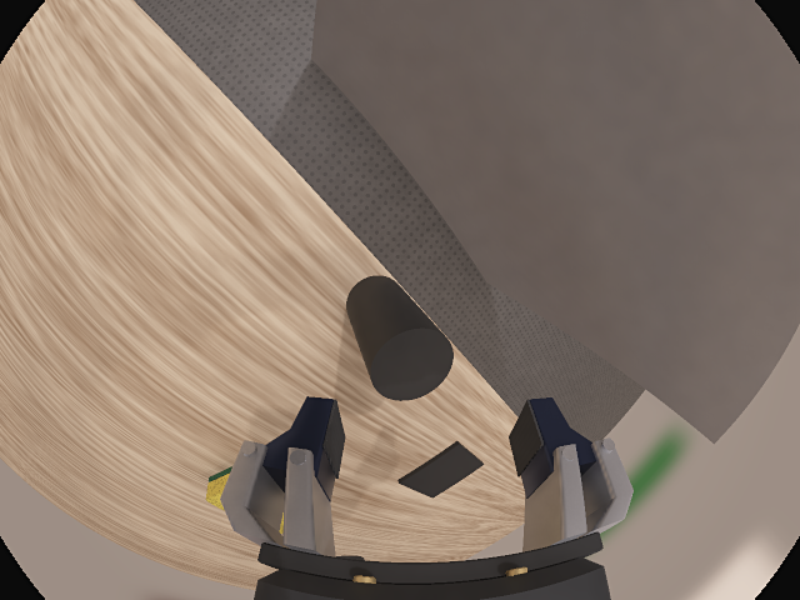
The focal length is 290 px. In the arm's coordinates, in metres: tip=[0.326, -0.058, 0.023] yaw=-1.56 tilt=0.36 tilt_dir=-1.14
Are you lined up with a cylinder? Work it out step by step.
Cylinder: pixel (398, 340)
Spot straight below the gripper: (402, 369)
Offset right in the picture ≈ -0.002 m
Offset up in the picture ≈ 0.014 m
Picture right, in the arm's axes = (cos(yaw), sin(yaw)) = (cos(-1.56), sin(-1.56)) = (0.011, -1.000)
Picture up, in the arm's axes = (-sin(yaw), cos(yaw)) = (1.000, 0.011)
Move = offset right × picture right + offset up × picture up = -0.002 × (0.011, -1.000) + 0.014 × (1.000, 0.011) = (0.014, 0.002) m
Goal = tip + move = (0.326, -0.058) + (0.014, 0.002) = (0.340, -0.056) m
Length of the move = √(0.014² + 0.002²) = 0.014 m
Lined up (within 0.02 m)? 0.014 < 0.02, so yes
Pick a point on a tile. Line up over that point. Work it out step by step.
Tile: pixel (441, 470)
Spot straight below the gripper: (402, 369)
Offset right in the picture ≈ 0.072 m
Offset up in the picture ≈ -0.208 m
Picture right, in the arm's axes = (cos(yaw), sin(yaw)) = (cos(-1.56), sin(-1.56)) = (0.011, -1.000)
Picture up, in the arm's axes = (-sin(yaw), cos(yaw)) = (1.000, 0.011)
Move = offset right × picture right + offset up × picture up = 0.072 × (0.011, -1.000) + (-0.208) × (1.000, 0.011) = (-0.207, -0.074) m
Goal = tip + move = (0.326, -0.058) + (-0.207, -0.074) = (0.119, -0.132) m
Length of the move = √((-0.207)² + (-0.074)²) = 0.220 m
Lined up already (within 0.02 m)? 0.220 ≥ 0.02, so no
